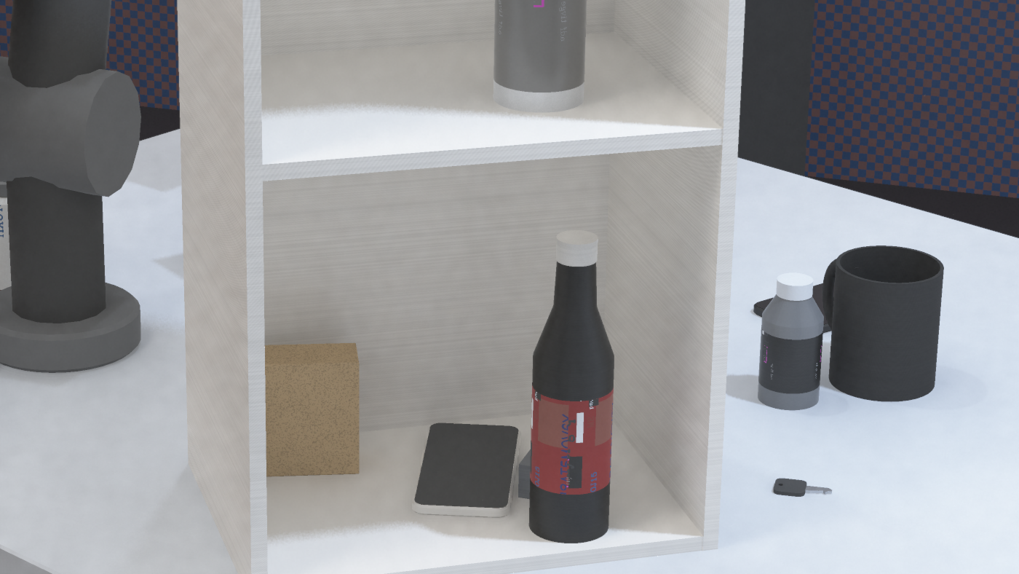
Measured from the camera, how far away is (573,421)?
2.13 metres

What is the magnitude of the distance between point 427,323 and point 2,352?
0.40 m

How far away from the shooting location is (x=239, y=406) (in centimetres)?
206.8

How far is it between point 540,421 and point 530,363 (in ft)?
0.74

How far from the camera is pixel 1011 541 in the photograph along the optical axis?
7.247 ft

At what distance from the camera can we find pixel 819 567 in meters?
2.16

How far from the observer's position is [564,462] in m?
2.14

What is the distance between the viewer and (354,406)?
7.375 ft

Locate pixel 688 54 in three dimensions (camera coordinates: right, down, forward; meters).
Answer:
(0.130, -0.168, 2.118)

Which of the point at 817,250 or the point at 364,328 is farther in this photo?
the point at 817,250

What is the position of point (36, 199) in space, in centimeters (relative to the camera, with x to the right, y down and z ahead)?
(-39.6, -7.3, 244.3)

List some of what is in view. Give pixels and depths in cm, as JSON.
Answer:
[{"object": "box", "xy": [311, 409], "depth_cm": 224.5}, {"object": "mug", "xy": [883, 322], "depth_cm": 242.3}]

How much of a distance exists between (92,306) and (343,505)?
0.39m

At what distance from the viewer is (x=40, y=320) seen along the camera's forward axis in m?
2.48

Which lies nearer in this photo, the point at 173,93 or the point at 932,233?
the point at 932,233

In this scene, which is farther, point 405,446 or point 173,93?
point 173,93

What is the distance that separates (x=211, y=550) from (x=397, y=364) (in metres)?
0.25

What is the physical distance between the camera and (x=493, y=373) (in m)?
2.36
